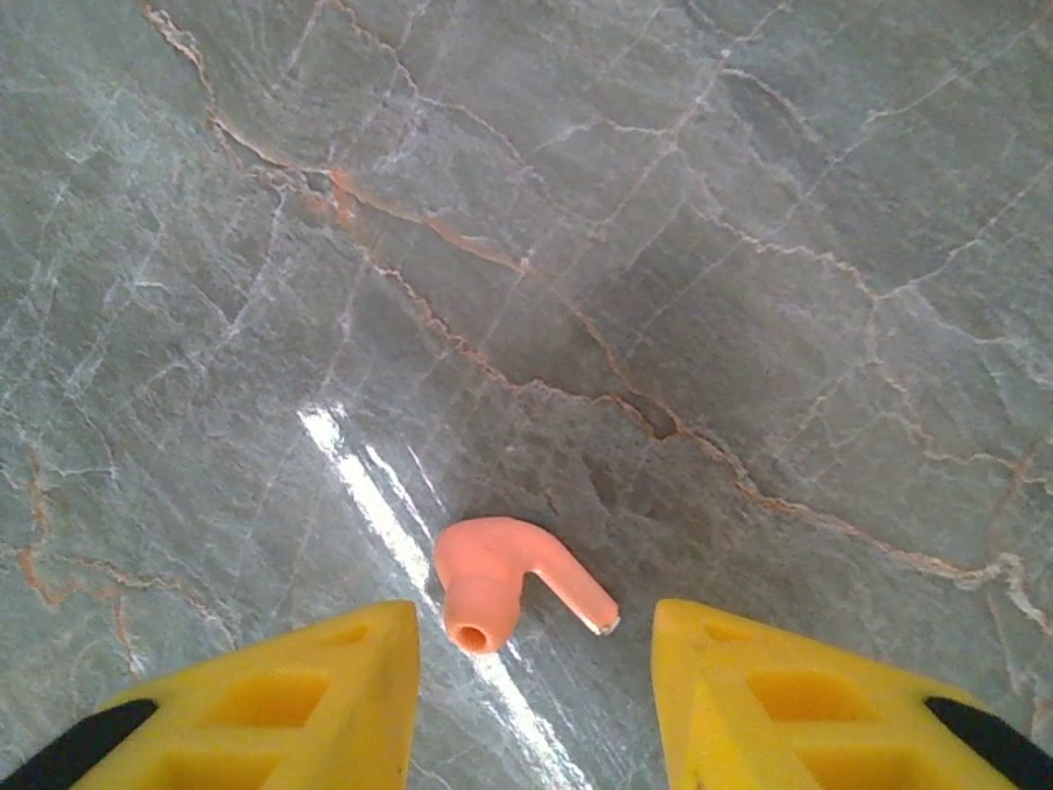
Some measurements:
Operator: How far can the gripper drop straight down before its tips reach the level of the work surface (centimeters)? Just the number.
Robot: 1.9
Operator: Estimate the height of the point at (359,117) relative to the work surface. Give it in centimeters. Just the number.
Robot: 0.0
